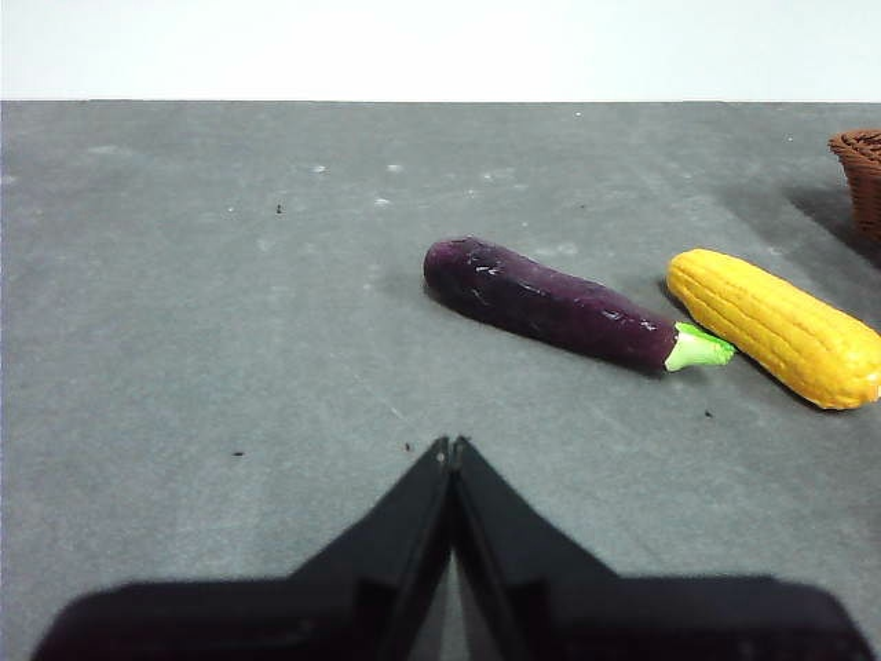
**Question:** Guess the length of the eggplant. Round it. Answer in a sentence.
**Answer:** It measures roughly 6 in.

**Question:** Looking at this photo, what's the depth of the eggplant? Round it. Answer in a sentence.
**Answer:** Its depth is about 13 in.

